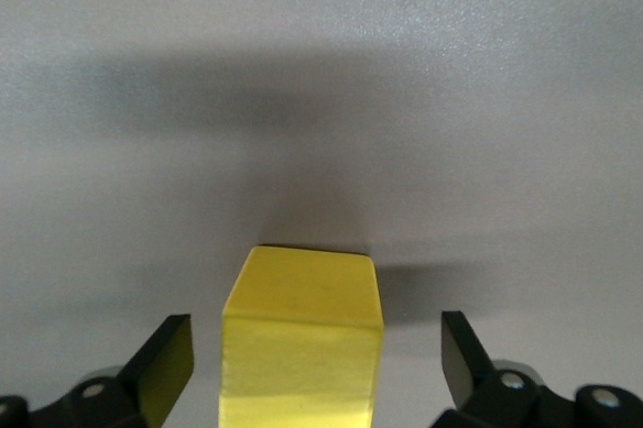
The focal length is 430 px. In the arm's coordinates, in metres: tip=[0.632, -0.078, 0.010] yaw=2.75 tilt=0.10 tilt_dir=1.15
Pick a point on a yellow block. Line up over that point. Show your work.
Yellow block: at (302, 317)
Where the gripper would land: (317, 320)
Error right in the image ~ -0.002 m
Error up in the image ~ 0.021 m
Image right, in the arm's axes = (cos(yaw), sin(yaw)) = (cos(2.75), sin(2.75)) = (-0.924, 0.382)
Image up, in the arm's axes = (-sin(yaw), cos(yaw)) = (-0.382, -0.924)
Move = error right * image right + error up * image up = -0.002 * (-0.924, 0.382) + 0.021 * (-0.382, -0.924) = (-0.006, -0.020) m
Goal = tip + move = (0.632, -0.078) + (-0.006, -0.020) = (0.626, -0.098) m
Length of the move = sqrt((-0.006)**2 + (-0.020)**2) = 0.021 m
Already lined up (within 0.02 m)? 0.021 >= 0.02, so no
